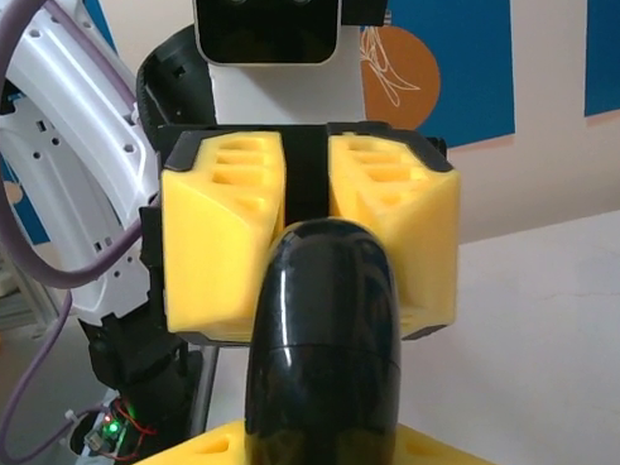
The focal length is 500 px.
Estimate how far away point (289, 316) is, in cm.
6.6
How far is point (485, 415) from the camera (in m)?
0.447
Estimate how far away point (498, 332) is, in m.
0.546
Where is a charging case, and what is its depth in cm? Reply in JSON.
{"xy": [321, 373], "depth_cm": 6.2}
